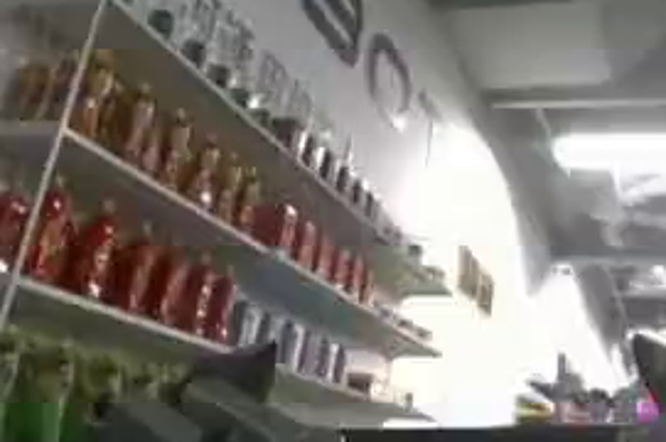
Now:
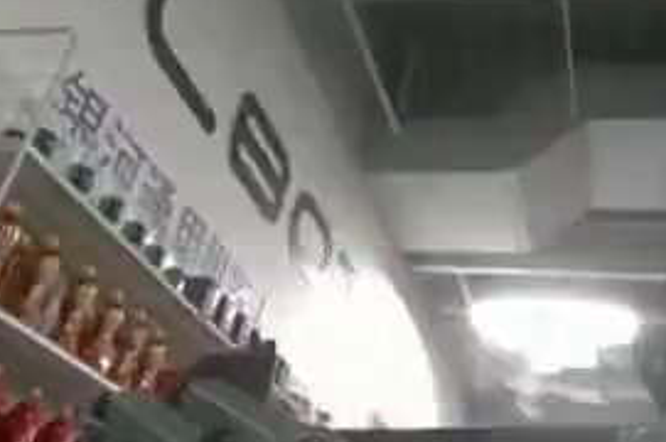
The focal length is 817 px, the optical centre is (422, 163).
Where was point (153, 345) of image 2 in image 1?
[248, 181]
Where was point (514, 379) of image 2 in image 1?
[599, 210]
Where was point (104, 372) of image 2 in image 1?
[206, 206]
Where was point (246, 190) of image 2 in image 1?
[322, 33]
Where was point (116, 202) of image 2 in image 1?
[199, 46]
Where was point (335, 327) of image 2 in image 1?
[420, 166]
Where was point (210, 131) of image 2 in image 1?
out of view
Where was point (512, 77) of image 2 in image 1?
out of view
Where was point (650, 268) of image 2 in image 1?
out of view
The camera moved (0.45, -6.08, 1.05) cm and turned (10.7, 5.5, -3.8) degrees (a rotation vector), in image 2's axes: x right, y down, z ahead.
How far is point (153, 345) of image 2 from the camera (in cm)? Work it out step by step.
In image 1: (248, 181)
Lens distortion: small
Without the rotation = (248, 181) rotated by (-10.7, -5.5, 3.8) degrees = (153, 324)
Disparity in y = 324 − 345 = -21 px
Pixels from centre = 324 − 163 = 161 px
Depth = (focal length × move down − pixels from centre × move ahead) ÷ disparity = (817 × (-6.08) − 161 × 1.05) ÷ (-21) = (-4967.36 − 169.05) ÷ (-21) = -5136.41 ÷ (-21) = 244.6 cm
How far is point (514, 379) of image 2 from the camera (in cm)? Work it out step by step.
In image 1: (599, 210)
Lens distortion: small
Without the rotation = (599, 210) rotated by (-10.7, -5.5, 3.8) degrees = (514, 374)
Disparity in y = 374 − 379 = -5 px, too small to triangulate
Depth ≈ 808.2 cm
